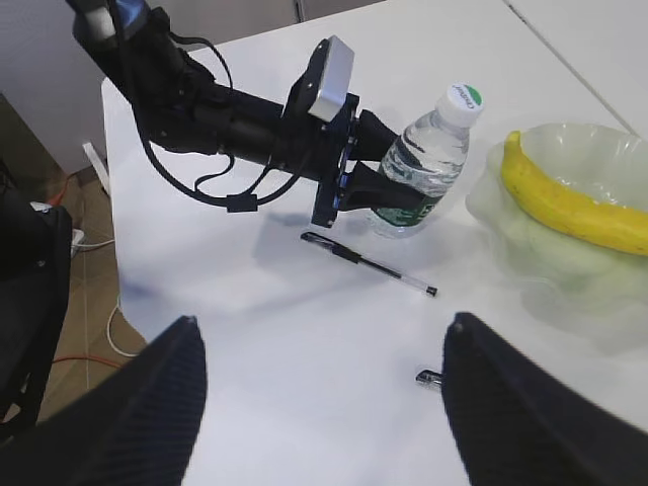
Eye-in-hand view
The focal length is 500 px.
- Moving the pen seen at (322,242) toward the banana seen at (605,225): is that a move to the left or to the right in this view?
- right
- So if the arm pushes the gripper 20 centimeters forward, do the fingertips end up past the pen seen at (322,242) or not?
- no
